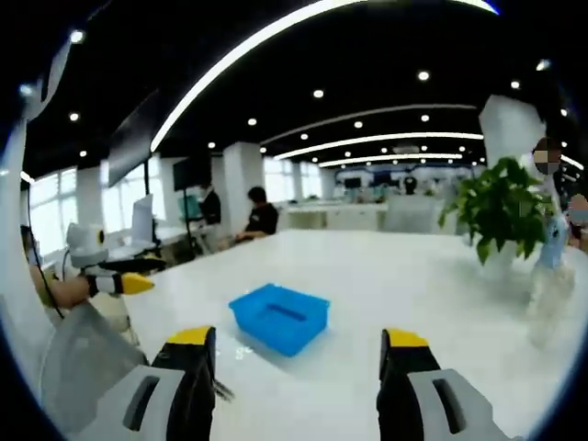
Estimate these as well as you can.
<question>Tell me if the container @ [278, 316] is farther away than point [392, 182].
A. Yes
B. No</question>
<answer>B</answer>
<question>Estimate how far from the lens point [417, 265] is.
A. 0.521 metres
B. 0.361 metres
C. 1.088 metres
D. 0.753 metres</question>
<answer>A</answer>
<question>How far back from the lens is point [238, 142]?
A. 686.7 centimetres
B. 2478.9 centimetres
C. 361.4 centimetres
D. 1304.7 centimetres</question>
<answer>C</answer>
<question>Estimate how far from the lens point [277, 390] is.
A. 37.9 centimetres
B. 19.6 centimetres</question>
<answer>B</answer>
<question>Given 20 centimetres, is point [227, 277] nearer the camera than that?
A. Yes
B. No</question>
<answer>B</answer>
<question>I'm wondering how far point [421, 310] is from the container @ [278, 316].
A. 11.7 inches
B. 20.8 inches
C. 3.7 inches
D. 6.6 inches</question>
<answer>A</answer>
